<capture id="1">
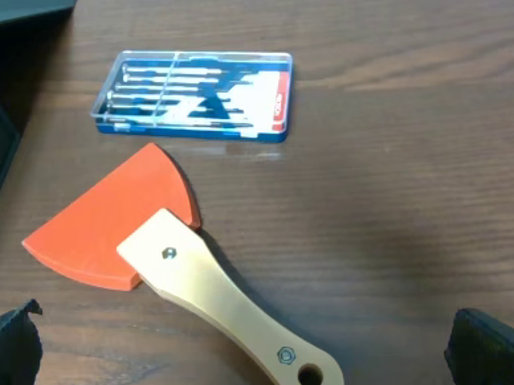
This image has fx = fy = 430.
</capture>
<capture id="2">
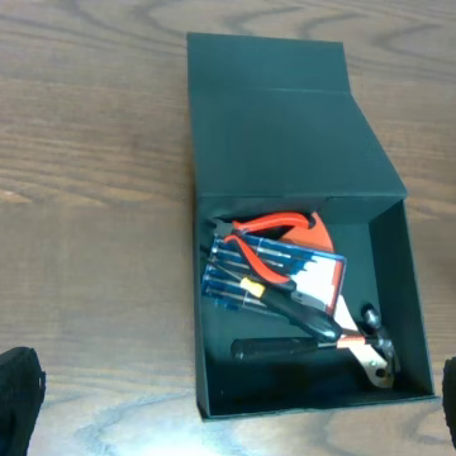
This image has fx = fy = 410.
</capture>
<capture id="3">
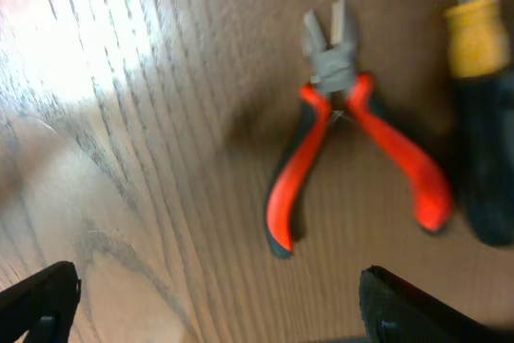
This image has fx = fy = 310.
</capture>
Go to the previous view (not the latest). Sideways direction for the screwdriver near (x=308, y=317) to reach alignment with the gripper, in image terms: left.
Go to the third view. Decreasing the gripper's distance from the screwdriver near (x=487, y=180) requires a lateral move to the right.
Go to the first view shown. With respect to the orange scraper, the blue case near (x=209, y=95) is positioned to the right in the frame.
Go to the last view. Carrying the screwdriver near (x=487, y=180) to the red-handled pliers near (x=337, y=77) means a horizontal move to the left in the frame.
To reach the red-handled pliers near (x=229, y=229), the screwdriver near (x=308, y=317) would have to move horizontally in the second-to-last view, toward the left.
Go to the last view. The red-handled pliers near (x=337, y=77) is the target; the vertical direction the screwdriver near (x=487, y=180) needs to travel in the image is up.
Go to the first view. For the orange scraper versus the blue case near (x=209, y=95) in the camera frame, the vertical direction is down.
